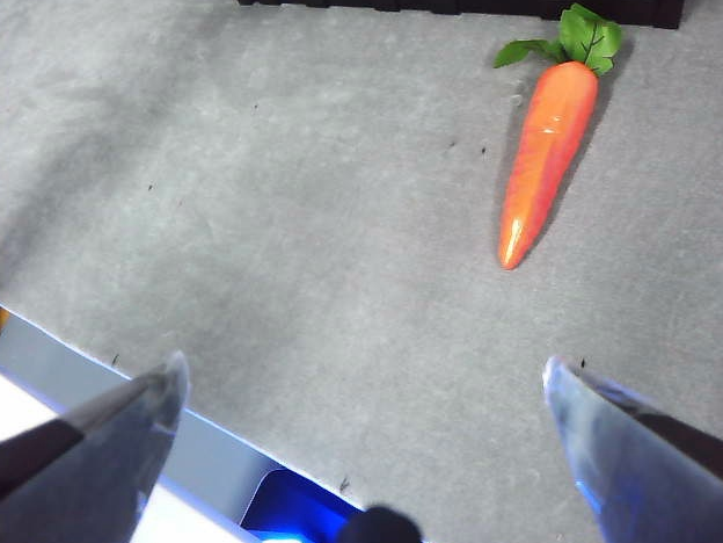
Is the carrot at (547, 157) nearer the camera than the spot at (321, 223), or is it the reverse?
The carrot at (547, 157)
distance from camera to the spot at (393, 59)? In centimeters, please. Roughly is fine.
About 44 centimeters
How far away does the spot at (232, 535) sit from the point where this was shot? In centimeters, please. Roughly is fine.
About 34 centimeters
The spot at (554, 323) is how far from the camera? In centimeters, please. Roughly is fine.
About 32 centimeters
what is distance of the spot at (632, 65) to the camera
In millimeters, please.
About 362 millimeters
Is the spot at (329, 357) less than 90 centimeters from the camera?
Yep
